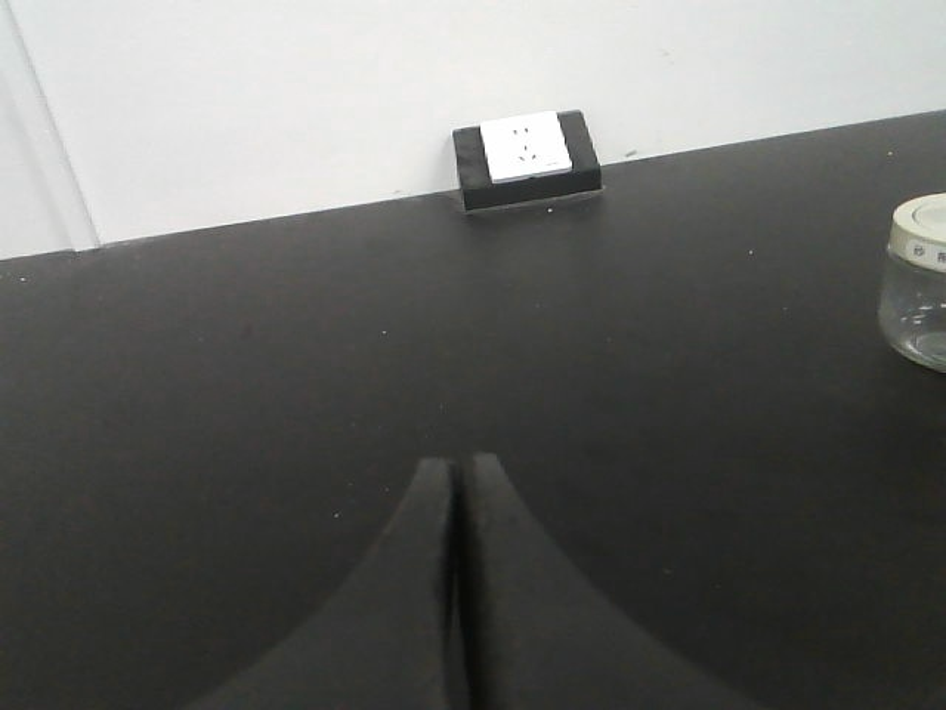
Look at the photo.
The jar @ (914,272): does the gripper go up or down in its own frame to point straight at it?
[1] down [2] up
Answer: [1] down
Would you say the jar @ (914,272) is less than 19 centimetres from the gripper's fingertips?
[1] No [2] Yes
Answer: [1] No
